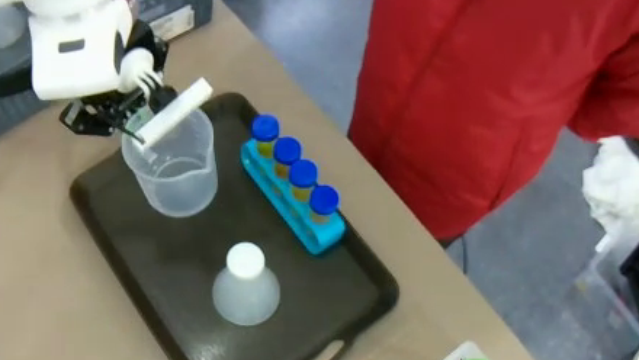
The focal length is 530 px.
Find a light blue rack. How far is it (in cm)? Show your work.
Position in the image: (295, 217)
Opposite edges: (247, 140), (333, 244)
Apparent size = sqrt((333 - 247)**2 + (244 - 140)**2) = 135 px
Physical size ~ 17.6 cm
Depth = focal length * physical size / apparent size = 530 * 17.6 / 135 = 69.1 cm
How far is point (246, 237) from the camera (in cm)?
69.0
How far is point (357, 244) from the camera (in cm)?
67.8
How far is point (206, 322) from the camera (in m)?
0.641
